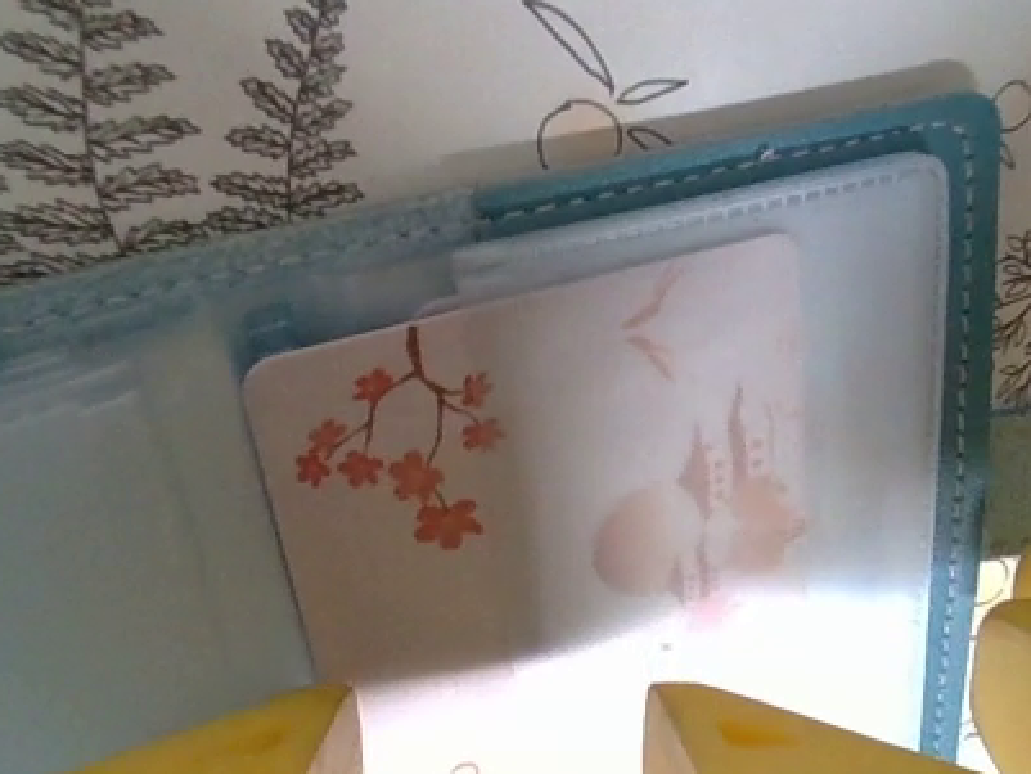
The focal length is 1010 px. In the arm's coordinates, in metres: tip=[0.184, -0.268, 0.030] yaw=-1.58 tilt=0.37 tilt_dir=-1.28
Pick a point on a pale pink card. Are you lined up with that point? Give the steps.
Pale pink card: pixel (541, 489)
Spot straight below the gripper: (469, 667)
Gap right in the image ≈ 0.008 m
Gap up in the image ≈ 0.018 m
Image right, in the arm's axes = (cos(yaw), sin(yaw)) = (cos(-1.58), sin(-1.58)) = (-0.009, -1.000)
Image up, in the arm's axes = (-sin(yaw), cos(yaw)) = (1.000, -0.009)
Move = gap right * image right + gap up * image up = 0.008 * (-0.009, -1.000) + 0.018 * (1.000, -0.009) = (0.018, -0.008) m
Target = tip + move = (0.184, -0.268) + (0.018, -0.008) = (0.202, -0.276) m
Length of the move = sqrt(0.018^2 + (-0.008)^2) = 0.01970 m
Lined up (within 0.02 m)? 0.01970 < 0.02, so yes
